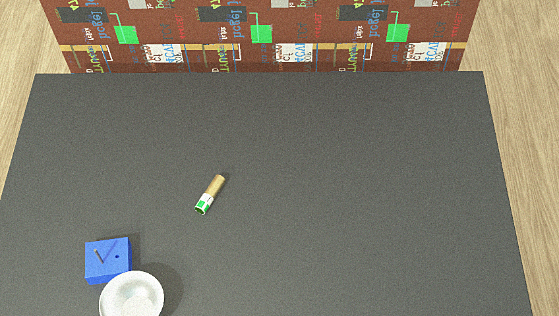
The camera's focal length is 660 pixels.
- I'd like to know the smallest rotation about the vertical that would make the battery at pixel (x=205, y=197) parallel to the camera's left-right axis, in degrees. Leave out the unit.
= 63
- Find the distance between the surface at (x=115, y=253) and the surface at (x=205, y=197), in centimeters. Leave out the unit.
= 15.7
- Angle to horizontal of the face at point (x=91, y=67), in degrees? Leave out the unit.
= 90
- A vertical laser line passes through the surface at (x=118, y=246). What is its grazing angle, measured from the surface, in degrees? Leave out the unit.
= 90
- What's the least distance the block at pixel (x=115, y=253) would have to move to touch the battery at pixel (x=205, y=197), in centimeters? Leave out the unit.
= 10.7
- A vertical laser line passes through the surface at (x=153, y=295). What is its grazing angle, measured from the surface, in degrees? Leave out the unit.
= 46
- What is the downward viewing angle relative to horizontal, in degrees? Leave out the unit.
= 57
